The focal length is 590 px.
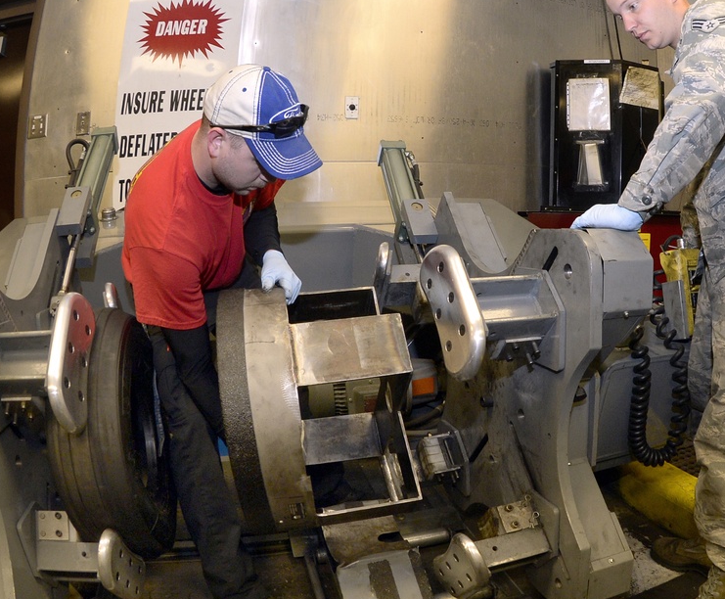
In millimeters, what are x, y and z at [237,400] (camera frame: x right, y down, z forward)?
(-285, 233, 1369)

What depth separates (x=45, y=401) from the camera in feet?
4.99

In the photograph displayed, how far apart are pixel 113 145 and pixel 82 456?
5.36ft

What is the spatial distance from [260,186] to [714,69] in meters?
1.20

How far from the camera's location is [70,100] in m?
3.80

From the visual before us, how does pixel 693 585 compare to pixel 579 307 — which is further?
pixel 693 585

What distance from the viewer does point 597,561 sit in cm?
153

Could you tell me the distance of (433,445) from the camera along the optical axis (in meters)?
2.07

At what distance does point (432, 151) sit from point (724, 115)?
8.02 feet

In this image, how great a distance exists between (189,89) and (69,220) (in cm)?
173

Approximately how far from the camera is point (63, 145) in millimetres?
3826

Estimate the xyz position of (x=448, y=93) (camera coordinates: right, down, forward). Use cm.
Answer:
(55, -131, 379)

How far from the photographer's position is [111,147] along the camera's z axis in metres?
2.66

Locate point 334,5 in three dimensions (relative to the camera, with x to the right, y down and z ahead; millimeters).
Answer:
(-168, -1789, 3670)

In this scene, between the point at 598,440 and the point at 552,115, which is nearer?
the point at 598,440

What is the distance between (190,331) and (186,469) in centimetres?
39

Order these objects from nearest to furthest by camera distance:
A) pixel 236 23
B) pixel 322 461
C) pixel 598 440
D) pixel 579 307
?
pixel 579 307 → pixel 322 461 → pixel 598 440 → pixel 236 23

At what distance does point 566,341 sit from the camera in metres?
1.46

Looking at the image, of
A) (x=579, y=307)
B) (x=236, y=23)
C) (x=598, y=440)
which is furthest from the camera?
(x=236, y=23)

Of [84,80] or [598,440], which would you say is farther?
[84,80]

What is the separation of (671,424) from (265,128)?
166cm

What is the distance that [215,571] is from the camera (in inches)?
65.1

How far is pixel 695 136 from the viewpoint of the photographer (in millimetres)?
1400
